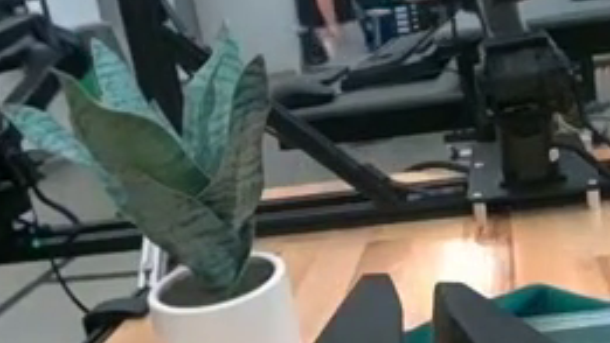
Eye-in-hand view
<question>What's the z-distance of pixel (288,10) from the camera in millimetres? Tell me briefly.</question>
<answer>Somewhere near 5114 millimetres.</answer>
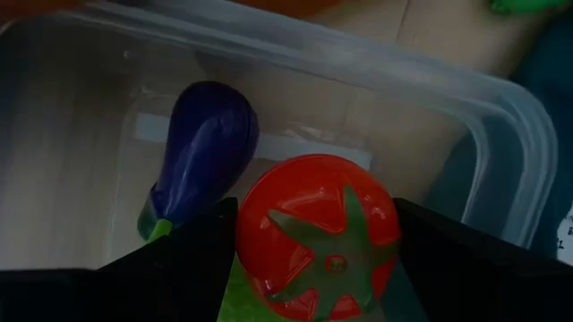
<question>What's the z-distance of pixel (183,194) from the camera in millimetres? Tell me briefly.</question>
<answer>Somewhere near 108 millimetres.</answer>
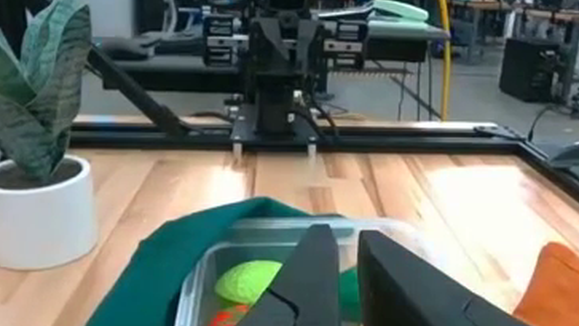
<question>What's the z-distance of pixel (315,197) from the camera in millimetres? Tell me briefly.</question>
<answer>Somewhere near 610 millimetres.</answer>
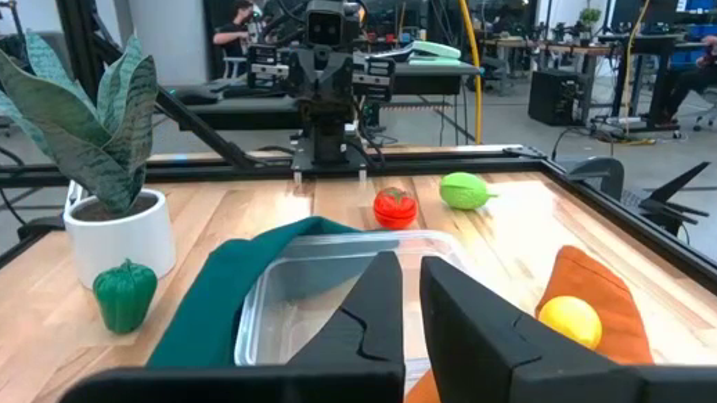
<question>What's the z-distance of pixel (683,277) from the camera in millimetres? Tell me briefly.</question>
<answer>Somewhere near 447 millimetres.</answer>
